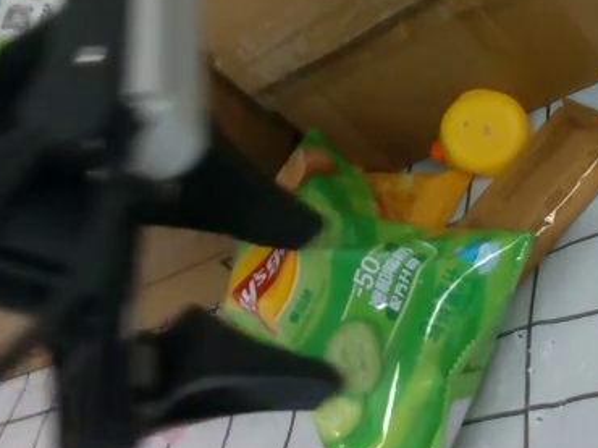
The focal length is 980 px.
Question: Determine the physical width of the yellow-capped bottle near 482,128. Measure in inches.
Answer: Somewhere near 2.0 in.

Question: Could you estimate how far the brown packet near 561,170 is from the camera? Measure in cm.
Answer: About 47.9 cm.

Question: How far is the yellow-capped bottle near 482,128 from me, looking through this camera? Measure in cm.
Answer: It's roughly 52.0 cm from the lens.

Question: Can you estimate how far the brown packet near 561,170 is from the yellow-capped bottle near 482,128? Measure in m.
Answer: I get 0.058 m.

